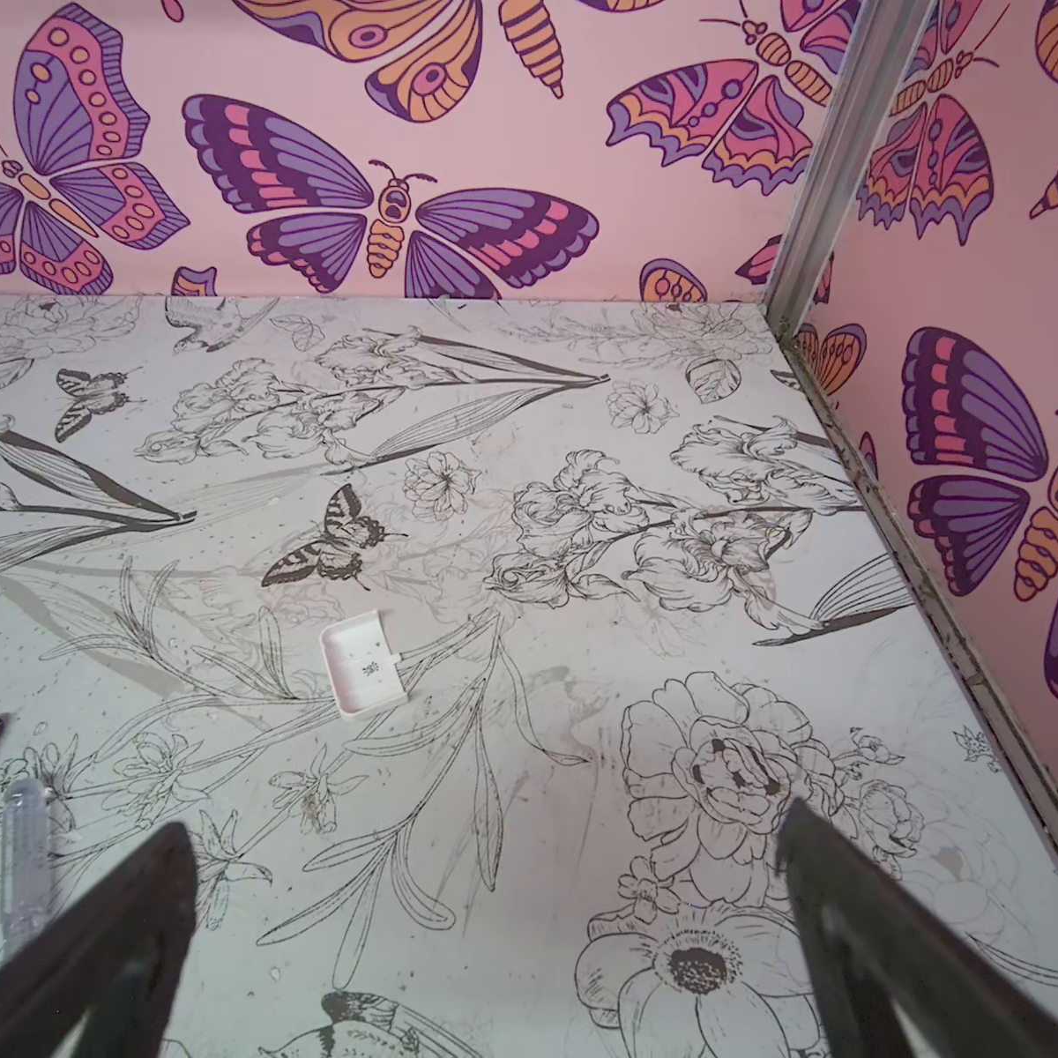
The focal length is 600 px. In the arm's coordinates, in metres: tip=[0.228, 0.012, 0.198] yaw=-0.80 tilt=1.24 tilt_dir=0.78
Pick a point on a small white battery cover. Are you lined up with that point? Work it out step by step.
Small white battery cover: at (359, 659)
Where the gripper would land if lowered vertically: (495, 1025)
Gap right in the picture ≈ -0.074 m
Gap up in the picture ≈ 0.150 m
Picture right, in the arm's axes = (cos(yaw), sin(yaw)) = (cos(-0.80), sin(-0.80)) = (0.697, -0.717)
Picture up, in the arm's axes = (-sin(yaw), cos(yaw)) = (0.717, 0.697)
Move = gap right × picture right + gap up × picture up = -0.074 × (0.697, -0.717) + 0.150 × (0.717, 0.697) = (0.056, 0.158) m
New position = tip + move = (0.228, 0.012) + (0.056, 0.158) = (0.284, 0.170) m
Distance to move = √(0.056² + 0.158²) = 0.168 m
Lined up (within 0.02 m)? 0.168 ≥ 0.02, so no
